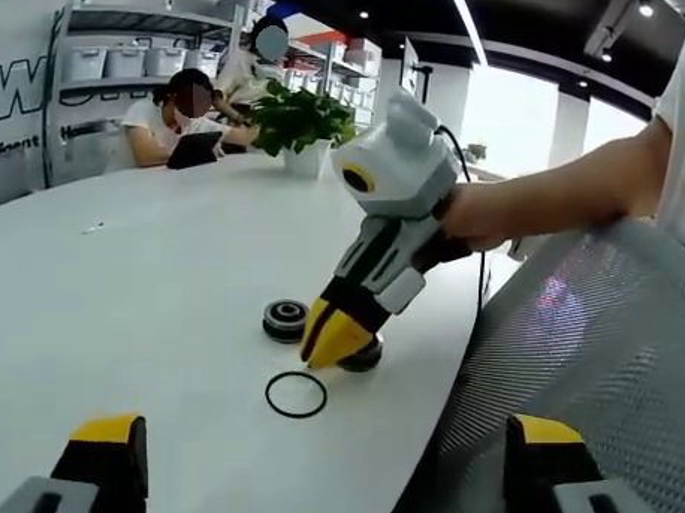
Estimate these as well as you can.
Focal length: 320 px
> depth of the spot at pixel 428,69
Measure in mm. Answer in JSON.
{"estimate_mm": 1944}
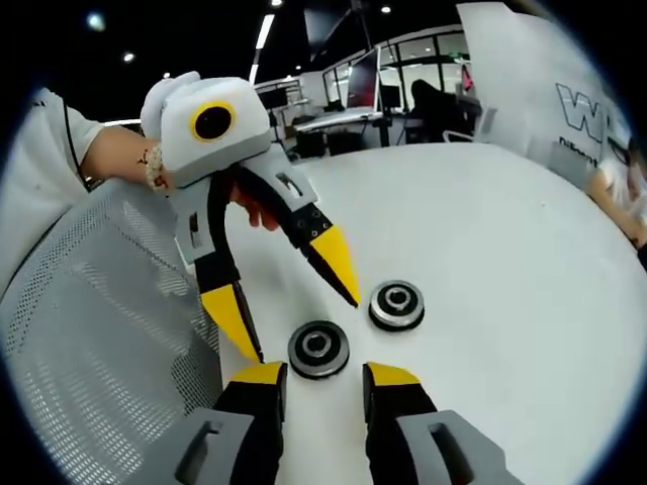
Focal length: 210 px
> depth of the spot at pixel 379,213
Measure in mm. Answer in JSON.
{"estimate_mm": 284}
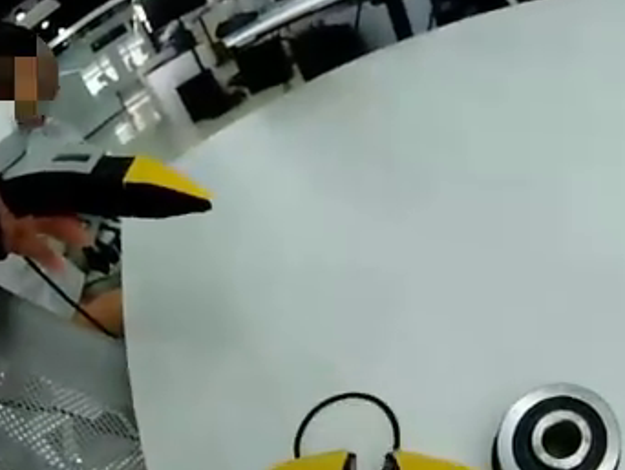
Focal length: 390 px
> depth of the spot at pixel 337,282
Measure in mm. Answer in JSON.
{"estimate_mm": 203}
